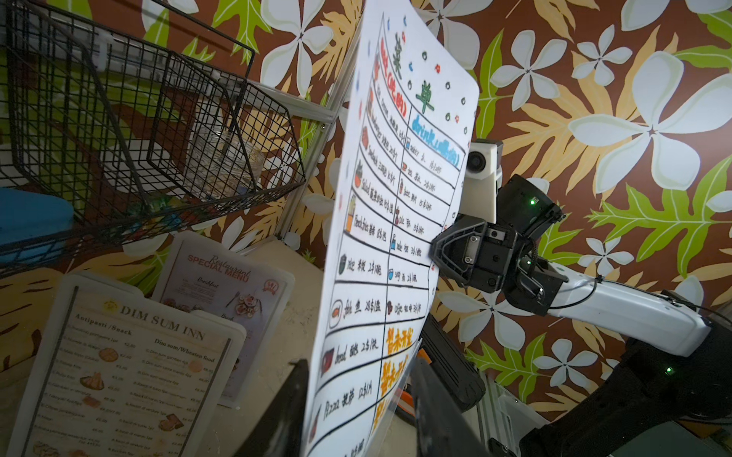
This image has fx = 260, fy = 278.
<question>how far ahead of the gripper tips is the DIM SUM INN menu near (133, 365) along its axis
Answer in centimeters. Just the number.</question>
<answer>10.8</answer>
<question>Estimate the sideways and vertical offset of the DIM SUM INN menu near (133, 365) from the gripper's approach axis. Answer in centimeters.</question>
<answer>left 23.2 / down 14.6</answer>
